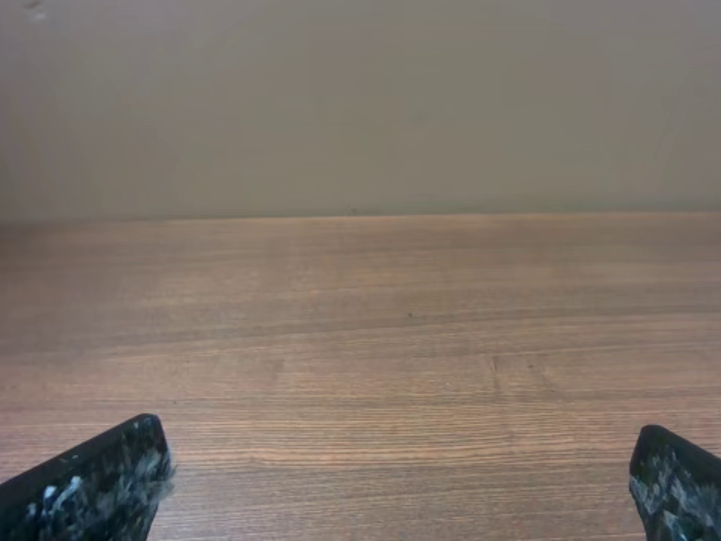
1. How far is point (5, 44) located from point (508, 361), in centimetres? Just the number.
61.6
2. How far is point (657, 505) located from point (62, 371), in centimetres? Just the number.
41.5
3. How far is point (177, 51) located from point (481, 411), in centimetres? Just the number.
49.2
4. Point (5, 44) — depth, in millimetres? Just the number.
559
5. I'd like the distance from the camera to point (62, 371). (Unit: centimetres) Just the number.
38.9
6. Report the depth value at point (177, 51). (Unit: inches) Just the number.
21.7
